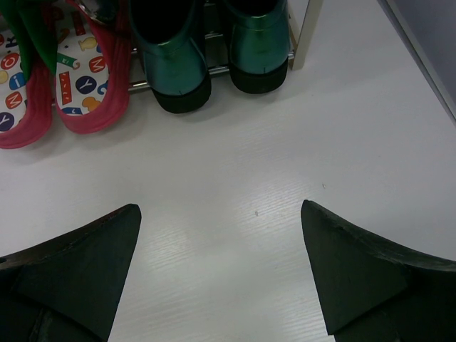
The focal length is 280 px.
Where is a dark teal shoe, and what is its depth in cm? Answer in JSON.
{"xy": [167, 26], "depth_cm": 27.7}
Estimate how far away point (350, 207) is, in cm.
34.3
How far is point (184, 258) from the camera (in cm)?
33.7
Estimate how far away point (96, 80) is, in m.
0.33
